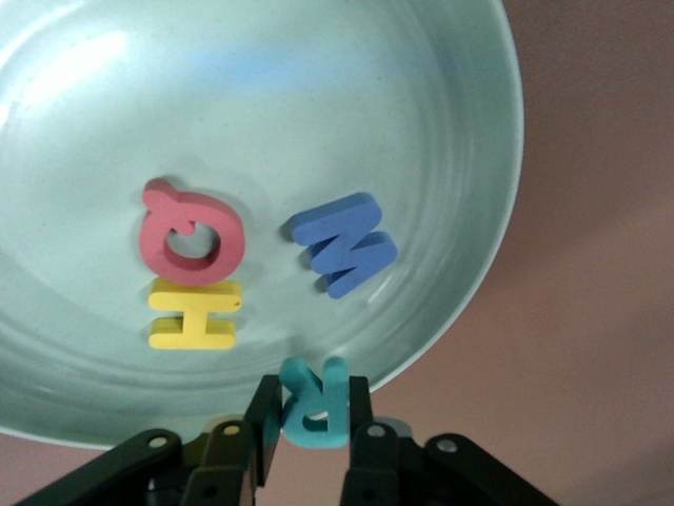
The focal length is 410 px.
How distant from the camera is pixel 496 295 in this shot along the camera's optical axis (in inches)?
8.06

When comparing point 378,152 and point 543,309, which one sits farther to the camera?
point 543,309

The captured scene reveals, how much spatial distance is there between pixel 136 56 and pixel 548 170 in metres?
0.153

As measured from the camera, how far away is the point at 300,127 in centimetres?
12.7

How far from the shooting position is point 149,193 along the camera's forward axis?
0.121m

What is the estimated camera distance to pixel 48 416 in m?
0.148

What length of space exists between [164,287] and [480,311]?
15.0 centimetres

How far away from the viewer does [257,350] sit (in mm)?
176

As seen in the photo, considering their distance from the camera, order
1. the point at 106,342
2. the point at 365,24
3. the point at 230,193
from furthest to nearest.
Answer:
1. the point at 106,342
2. the point at 230,193
3. the point at 365,24

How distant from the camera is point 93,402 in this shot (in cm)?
15.8

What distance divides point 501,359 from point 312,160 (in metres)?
0.175

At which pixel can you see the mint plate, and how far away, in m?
[95,63], 0.105 m

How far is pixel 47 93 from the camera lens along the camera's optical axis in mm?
106

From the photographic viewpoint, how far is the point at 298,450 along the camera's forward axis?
24.2 centimetres

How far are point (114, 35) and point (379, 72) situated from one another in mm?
72

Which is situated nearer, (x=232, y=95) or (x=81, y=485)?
(x=81, y=485)

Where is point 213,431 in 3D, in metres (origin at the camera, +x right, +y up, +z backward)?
(-0.037, -0.050, -0.117)

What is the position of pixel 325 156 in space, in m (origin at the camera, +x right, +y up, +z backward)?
(-0.005, 0.033, -0.135)
